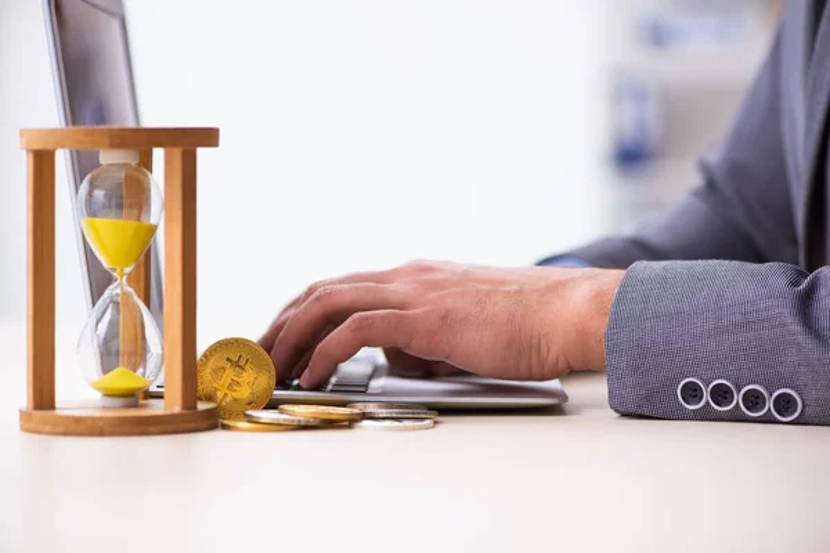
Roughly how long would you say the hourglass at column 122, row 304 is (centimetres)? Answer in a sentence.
Tip to tip, the hourglass at column 122, row 304 measures about 14.9 centimeters.
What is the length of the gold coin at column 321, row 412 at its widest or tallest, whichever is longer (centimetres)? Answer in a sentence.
A ruler laid along the gold coin at column 321, row 412 would read about 4.0 centimeters.
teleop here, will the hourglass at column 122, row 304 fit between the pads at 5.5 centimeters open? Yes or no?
No
